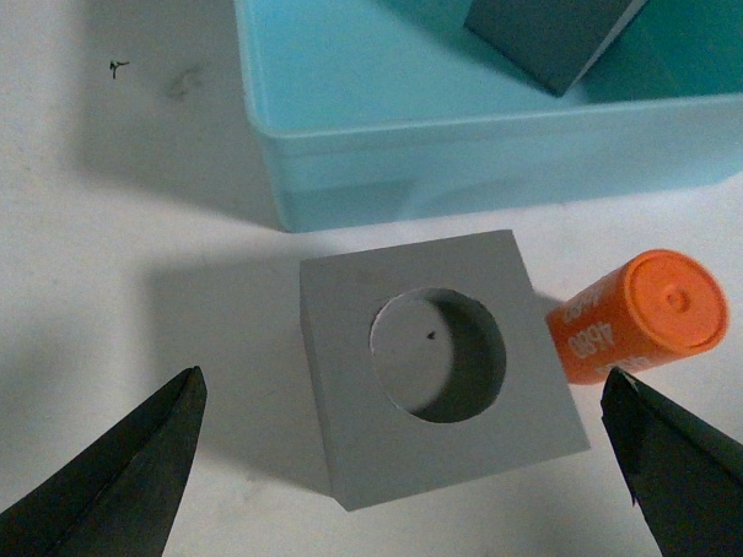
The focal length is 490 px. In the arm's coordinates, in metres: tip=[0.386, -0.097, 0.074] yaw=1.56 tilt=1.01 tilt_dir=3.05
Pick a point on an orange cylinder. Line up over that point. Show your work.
Orange cylinder: at (657, 312)
Where the gripper would land: (347, 429)
Gap right in the image ~ 0.124 m
Gap up in the image ~ 0.047 m
Image right, in the arm's axes = (cos(yaw), sin(yaw)) = (cos(1.56), sin(1.56)) = (0.011, 1.000)
Image up, in the arm's axes = (-sin(yaw), cos(yaw)) = (-1.000, 0.011)
Move = gap right * image right + gap up * image up = 0.124 * (0.011, 1.000) + 0.047 * (-1.000, 0.011) = (-0.046, 0.125) m
Target = tip + move = (0.386, -0.097) + (-0.046, 0.125) = (0.340, 0.028) m
Length of the move = sqrt((-0.046)**2 + 0.125**2) = 0.133 m
Lined up already (within 0.02 m)? 0.133 >= 0.02, so no
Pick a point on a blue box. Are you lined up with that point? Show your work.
Blue box: at (365, 75)
Where the gripper would land: (347, 429)
Gap right in the image ~ 0.018 m
Gap up in the image ~ 0.240 m
Image right, in the arm's axes = (cos(yaw), sin(yaw)) = (cos(1.56), sin(1.56)) = (0.011, 1.000)
Image up, in the arm's axes = (-sin(yaw), cos(yaw)) = (-1.000, 0.011)
Move = gap right * image right + gap up * image up = 0.018 * (0.011, 1.000) + 0.240 * (-1.000, 0.011) = (-0.240, 0.021) m
Target = tip + move = (0.386, -0.097) + (-0.240, 0.021) = (0.146, -0.076) m
Length of the move = sqrt((-0.240)**2 + 0.021**2) = 0.241 m
Lined up (within 0.02 m)? 0.241 >= 0.02, so no
